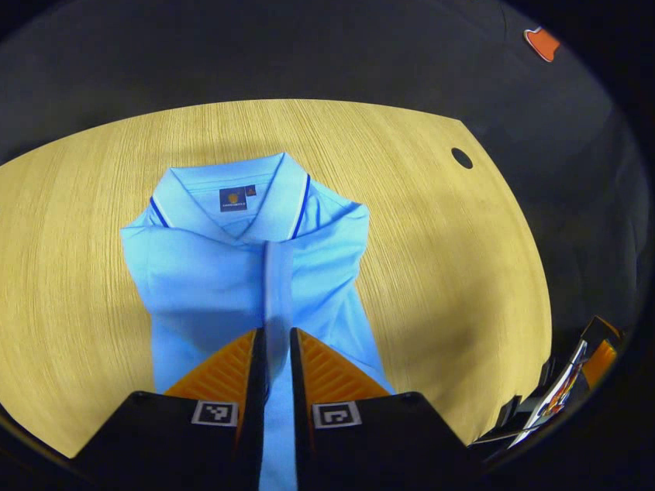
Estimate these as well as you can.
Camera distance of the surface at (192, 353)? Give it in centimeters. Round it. That's 18 cm.
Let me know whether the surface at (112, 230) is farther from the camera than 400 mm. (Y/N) N
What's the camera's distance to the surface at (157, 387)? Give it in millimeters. Its depth is about 164 mm.
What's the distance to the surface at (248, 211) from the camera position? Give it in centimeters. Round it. Around 24 cm.
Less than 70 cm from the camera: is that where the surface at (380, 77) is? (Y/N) Y
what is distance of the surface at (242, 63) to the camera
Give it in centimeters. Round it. Estimated at 23 cm.
